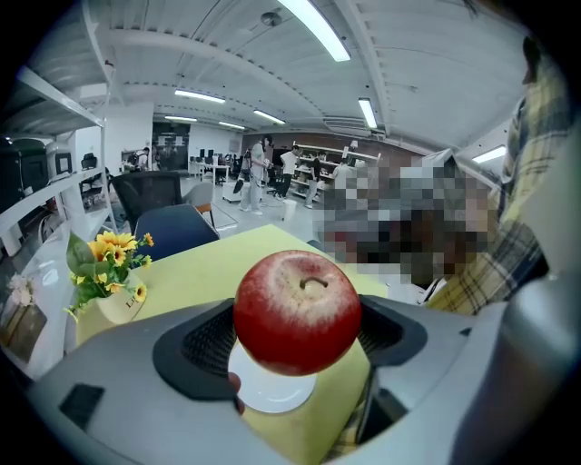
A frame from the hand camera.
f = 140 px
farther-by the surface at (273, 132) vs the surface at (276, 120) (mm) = 1337
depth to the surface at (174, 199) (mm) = 786
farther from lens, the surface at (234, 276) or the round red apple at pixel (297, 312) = surface at (234, 276)
